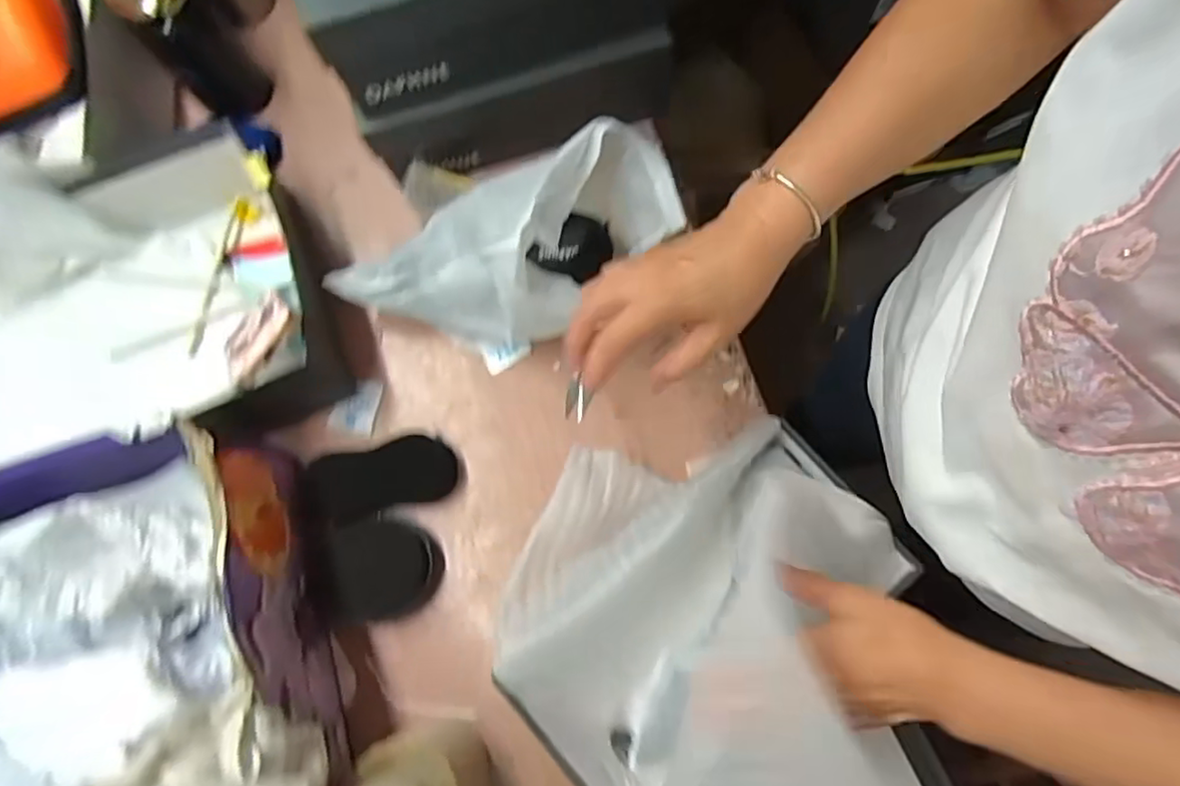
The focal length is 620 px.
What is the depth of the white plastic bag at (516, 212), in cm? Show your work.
Opposite edges: (361, 307), (649, 129)
Real size ≈ 29.2 cm
Size in the image = √((649 − 361)² + (307 − 129)²) = 339 px
Depth = focal length × real size / size in the image = 620 × 29.2 / 339 = 53.4 cm
